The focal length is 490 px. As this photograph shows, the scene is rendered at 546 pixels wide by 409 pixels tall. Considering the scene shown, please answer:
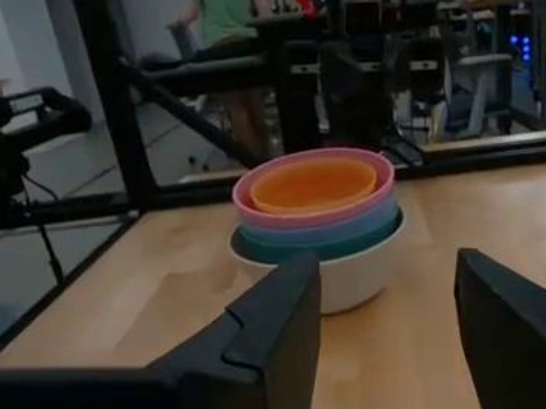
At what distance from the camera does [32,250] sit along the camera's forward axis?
0.742 meters

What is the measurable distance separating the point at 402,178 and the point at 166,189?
38.0 centimetres

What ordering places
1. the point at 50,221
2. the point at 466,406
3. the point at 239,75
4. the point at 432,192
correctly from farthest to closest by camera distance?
the point at 239,75 > the point at 50,221 > the point at 432,192 > the point at 466,406

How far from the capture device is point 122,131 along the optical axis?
2.466ft

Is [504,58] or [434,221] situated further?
[504,58]

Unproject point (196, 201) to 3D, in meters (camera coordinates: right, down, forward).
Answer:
(-0.117, -0.006, 0.796)

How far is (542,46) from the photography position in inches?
74.47

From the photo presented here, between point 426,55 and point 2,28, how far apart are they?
16.448ft

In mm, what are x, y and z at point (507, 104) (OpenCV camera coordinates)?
(1138, -488, 2256)

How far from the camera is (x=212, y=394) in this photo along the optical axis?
47 mm

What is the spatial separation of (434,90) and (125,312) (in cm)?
42.3

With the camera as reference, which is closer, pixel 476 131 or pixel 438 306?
pixel 438 306

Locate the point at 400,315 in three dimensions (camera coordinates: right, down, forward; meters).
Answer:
(0.110, 0.096, 0.418)

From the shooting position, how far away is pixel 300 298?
0.081 m

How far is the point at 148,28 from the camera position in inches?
189.86

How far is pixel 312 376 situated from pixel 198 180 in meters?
0.803

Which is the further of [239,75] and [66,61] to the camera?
[66,61]

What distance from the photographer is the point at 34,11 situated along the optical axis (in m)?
4.920

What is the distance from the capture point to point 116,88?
2.386ft

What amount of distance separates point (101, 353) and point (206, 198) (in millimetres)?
372

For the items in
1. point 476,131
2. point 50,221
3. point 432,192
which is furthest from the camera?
point 476,131

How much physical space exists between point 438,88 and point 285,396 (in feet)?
1.846

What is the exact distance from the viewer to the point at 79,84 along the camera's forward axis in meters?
5.322
